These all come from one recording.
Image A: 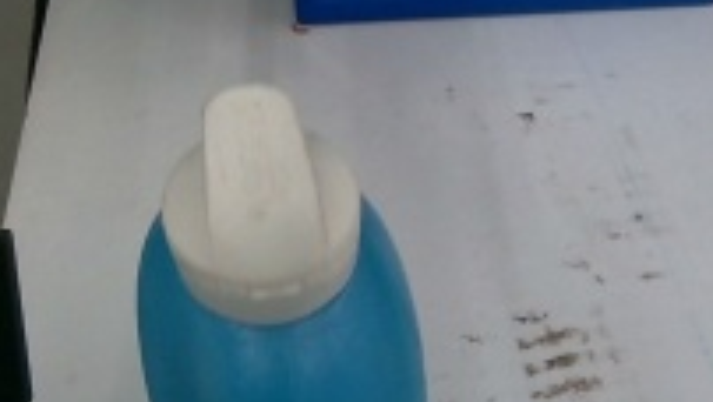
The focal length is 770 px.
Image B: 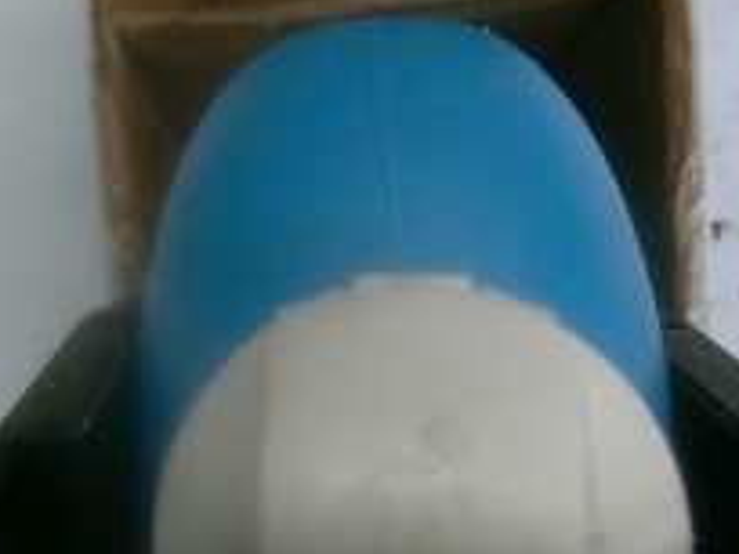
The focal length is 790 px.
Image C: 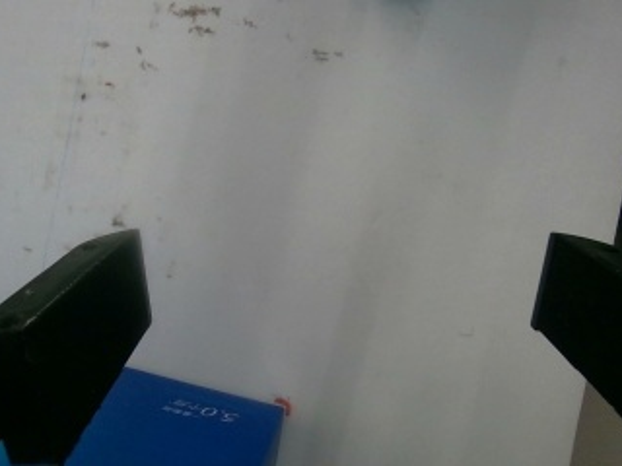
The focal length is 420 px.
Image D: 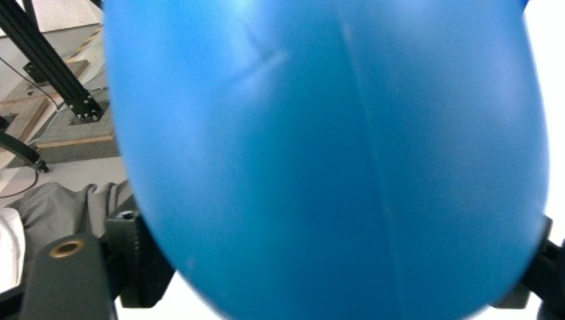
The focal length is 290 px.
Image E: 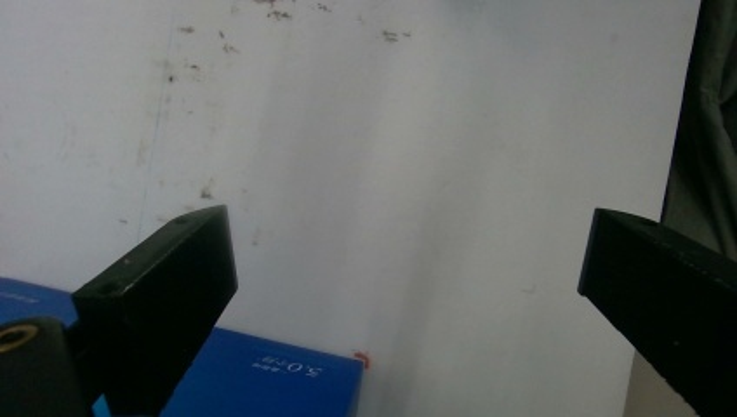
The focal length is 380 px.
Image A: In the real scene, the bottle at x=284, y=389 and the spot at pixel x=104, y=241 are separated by 10 inches, point to point.
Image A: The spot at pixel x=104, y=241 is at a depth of 14 inches.
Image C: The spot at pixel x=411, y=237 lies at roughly 9 inches from the camera.
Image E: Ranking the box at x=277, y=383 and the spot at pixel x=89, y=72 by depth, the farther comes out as the spot at pixel x=89, y=72.
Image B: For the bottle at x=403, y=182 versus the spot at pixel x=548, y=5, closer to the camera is the bottle at x=403, y=182.
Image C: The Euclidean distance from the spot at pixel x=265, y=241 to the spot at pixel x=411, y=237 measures 3 inches.
